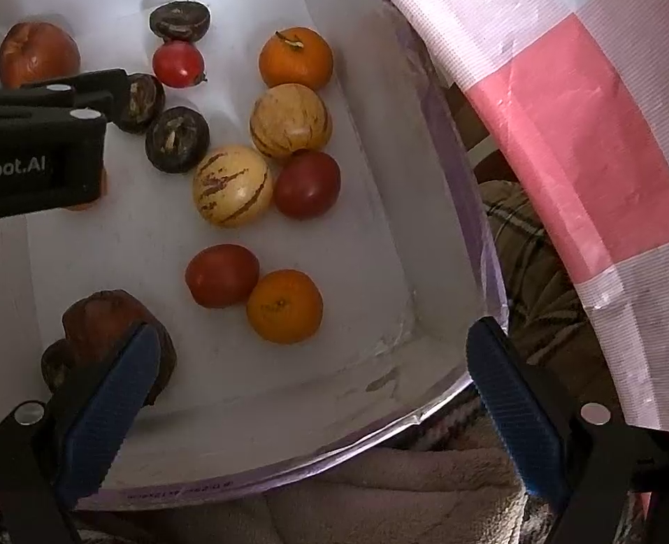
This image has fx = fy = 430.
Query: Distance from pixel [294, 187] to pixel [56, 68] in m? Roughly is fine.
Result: 0.19 m
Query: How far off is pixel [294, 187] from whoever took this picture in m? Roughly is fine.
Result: 0.23 m
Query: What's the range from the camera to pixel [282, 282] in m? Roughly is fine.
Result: 0.23 m
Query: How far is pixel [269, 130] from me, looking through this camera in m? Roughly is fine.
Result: 0.23 m
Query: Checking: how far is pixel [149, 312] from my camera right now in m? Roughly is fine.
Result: 0.23 m
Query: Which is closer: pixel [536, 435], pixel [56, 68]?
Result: pixel [536, 435]
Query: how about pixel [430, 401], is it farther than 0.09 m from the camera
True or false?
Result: true
